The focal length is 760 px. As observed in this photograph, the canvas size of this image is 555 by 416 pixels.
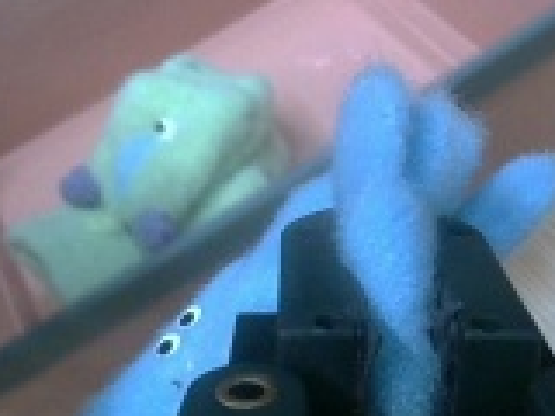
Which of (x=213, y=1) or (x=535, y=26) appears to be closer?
(x=535, y=26)

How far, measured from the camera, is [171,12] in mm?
376

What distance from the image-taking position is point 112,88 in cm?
38.5

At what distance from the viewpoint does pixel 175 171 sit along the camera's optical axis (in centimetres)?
28.9

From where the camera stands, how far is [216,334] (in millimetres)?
130

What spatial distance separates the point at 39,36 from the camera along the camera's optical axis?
35.2 cm

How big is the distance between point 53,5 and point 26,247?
0.11 metres

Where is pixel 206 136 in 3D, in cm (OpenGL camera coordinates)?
(-2.7, 2.7, -28.8)

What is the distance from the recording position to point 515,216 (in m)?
0.12

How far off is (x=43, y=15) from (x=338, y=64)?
0.14 meters

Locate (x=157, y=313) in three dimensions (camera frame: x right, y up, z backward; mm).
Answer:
(-35, -32, -224)

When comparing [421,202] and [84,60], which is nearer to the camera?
[421,202]

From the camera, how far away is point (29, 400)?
0.23m

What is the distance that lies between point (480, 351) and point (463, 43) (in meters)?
0.30

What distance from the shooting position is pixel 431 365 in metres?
0.08

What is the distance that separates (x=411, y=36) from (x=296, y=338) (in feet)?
1.00
